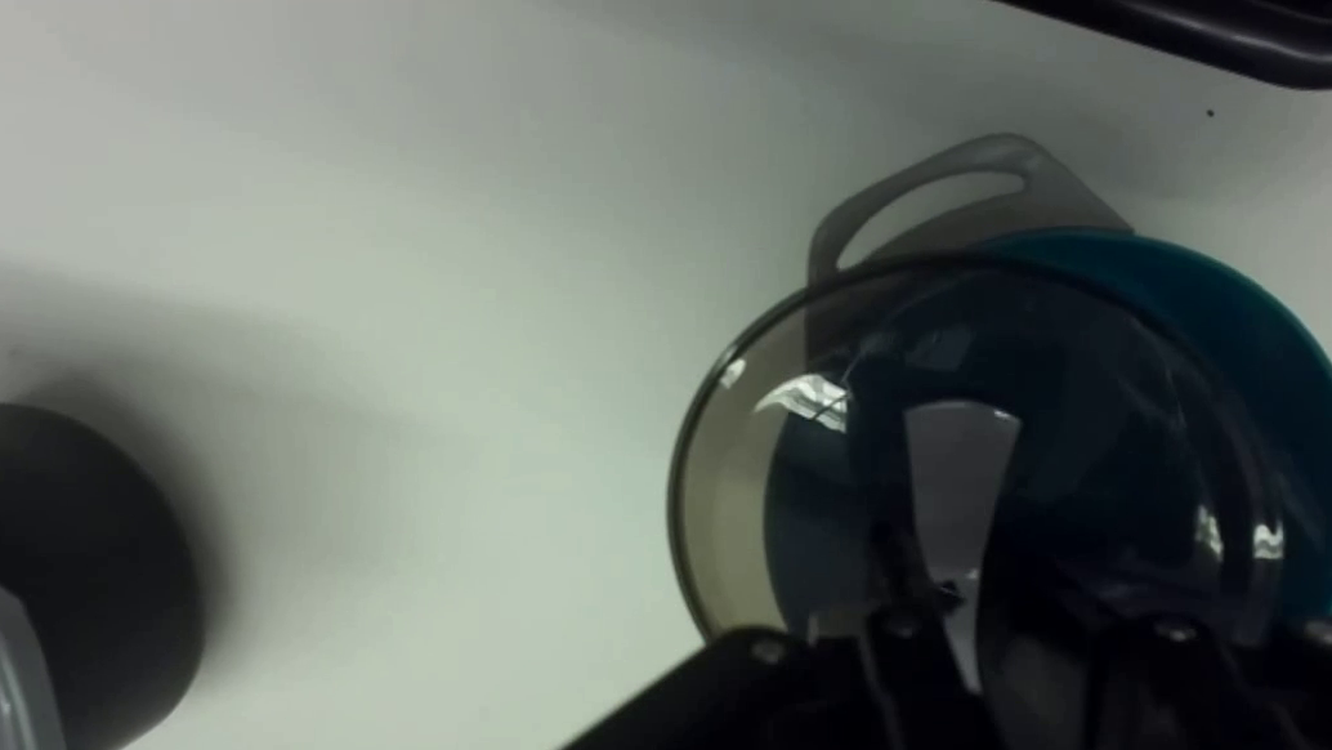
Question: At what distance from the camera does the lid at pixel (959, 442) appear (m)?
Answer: 0.169 m

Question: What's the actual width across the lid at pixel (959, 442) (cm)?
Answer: 6.3 cm

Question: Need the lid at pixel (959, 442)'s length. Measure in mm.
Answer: 102 mm

